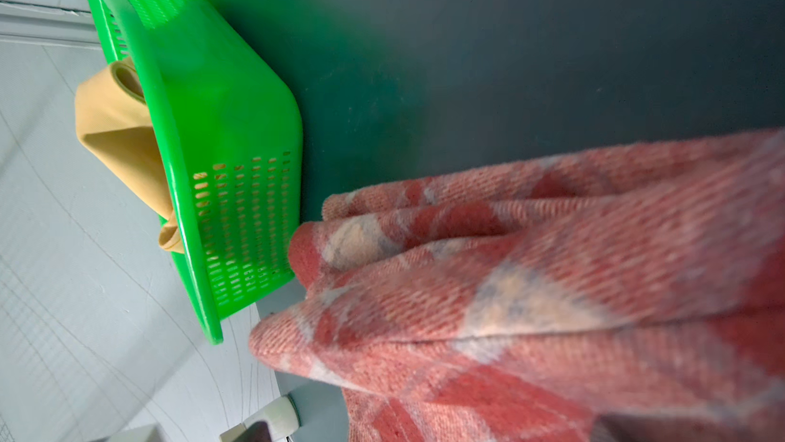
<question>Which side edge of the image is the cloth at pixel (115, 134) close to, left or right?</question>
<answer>left</answer>
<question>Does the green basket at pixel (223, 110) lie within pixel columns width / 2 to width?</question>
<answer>no</answer>
